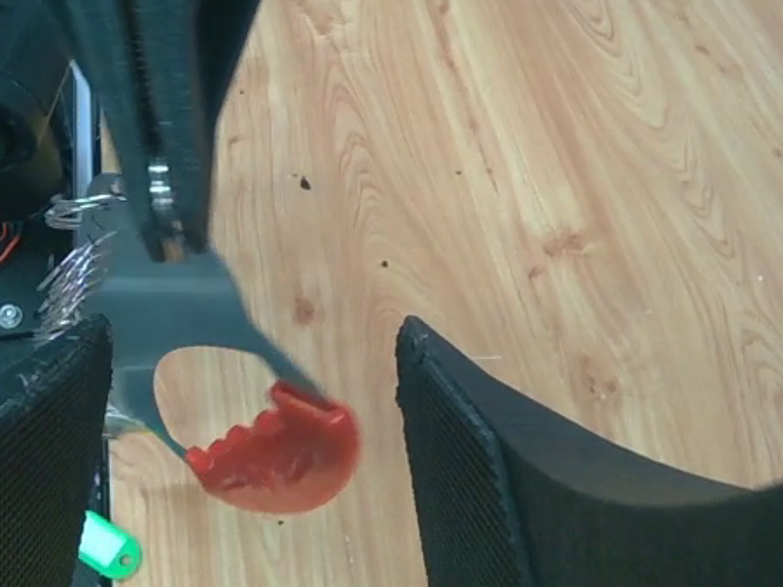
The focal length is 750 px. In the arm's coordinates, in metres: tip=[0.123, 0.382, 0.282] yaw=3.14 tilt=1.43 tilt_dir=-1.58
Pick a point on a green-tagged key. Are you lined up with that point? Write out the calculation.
Green-tagged key: at (107, 546)
Going straight down, the gripper lands at: (252, 334)
Offset right in the image ≈ -0.070 m
Offset up in the image ≈ 0.004 m
Image right, in the arm's axes = (cos(yaw), sin(yaw)) = (cos(3.14), sin(3.14)) = (-1.000, 0.002)
Image up, in the arm's axes = (-sin(yaw), cos(yaw)) = (-0.002, -1.000)
Move = offset right * image right + offset up * image up = -0.070 * (-1.000, 0.002) + 0.004 * (-0.002, -1.000) = (0.070, -0.004) m
Target = tip + move = (0.123, 0.382) + (0.070, -0.004) = (0.193, 0.378) m
Distance to move = sqrt(0.070^2 + (-0.004)^2) = 0.070 m
Lined up (within 0.02 m)? 0.070 >= 0.02, so no
